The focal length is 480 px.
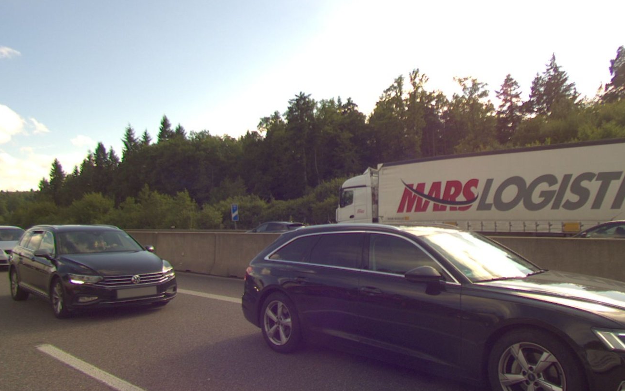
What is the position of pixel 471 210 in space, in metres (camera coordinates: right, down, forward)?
(6.55, 0.61, 19.24)

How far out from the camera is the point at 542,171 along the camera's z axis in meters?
17.3

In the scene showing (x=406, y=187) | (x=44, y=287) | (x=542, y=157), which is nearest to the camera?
(x=44, y=287)

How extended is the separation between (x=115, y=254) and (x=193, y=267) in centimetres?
662

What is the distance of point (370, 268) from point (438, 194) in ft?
54.4

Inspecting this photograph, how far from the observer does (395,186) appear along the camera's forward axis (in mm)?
22051

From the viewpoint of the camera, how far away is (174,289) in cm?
799

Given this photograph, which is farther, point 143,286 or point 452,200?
point 452,200

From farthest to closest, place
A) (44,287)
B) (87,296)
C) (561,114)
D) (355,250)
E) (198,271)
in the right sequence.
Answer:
(561,114) > (198,271) > (44,287) > (87,296) > (355,250)

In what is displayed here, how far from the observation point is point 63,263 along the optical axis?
26.2 ft

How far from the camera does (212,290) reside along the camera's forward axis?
35.7 ft

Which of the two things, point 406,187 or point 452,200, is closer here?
point 452,200

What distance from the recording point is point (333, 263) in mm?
5064

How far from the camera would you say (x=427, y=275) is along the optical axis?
5.09 m

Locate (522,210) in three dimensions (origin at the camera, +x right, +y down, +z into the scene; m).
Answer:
(8.03, 0.54, 17.81)

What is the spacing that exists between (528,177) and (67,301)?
51.7ft

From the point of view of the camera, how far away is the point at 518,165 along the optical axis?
18.0 meters

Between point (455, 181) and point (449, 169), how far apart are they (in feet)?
1.88

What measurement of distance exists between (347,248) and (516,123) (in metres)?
62.9

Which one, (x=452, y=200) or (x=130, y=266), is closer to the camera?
(x=130, y=266)

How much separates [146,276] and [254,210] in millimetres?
56339

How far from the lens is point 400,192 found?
2184 cm

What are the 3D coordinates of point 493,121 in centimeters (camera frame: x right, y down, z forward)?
(2574, -1014, 6666)
